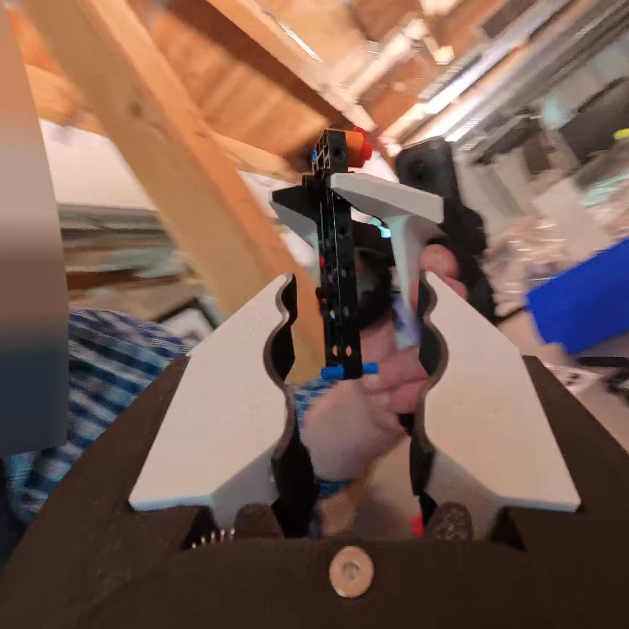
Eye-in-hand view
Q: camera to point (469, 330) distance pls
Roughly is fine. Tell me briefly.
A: Around 10 cm.
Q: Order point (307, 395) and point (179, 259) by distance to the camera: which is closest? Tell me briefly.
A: Point (307, 395), it seems.
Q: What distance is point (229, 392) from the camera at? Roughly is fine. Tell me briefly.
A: 8 cm, roughly.
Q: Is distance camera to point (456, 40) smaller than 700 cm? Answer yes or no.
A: Yes
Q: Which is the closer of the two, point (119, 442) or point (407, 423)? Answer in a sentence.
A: That's point (119, 442).
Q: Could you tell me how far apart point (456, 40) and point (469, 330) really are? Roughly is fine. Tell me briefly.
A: Around 569 cm.
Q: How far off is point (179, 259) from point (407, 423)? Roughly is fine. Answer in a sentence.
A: That's roughly 428 cm.
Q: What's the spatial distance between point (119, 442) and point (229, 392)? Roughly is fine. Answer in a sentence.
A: I'd say 2 cm.
